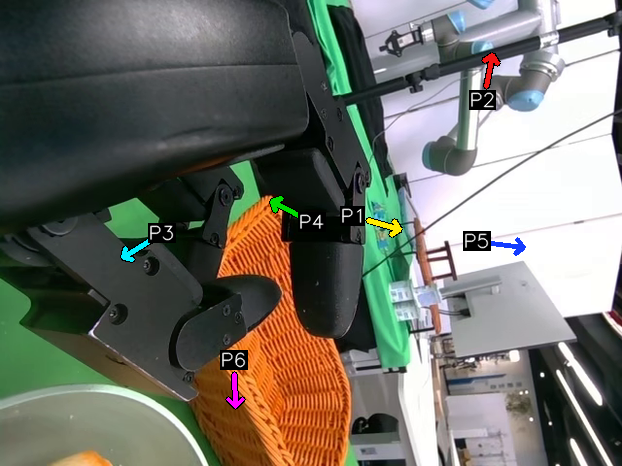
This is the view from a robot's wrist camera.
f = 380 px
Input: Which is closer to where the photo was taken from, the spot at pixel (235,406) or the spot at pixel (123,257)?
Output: The spot at pixel (123,257).
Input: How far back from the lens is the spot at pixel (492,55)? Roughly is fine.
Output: Approximately 69cm.
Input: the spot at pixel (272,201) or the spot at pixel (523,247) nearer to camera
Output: The spot at pixel (272,201).
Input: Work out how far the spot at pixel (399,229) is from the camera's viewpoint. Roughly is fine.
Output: Approximately 134cm.
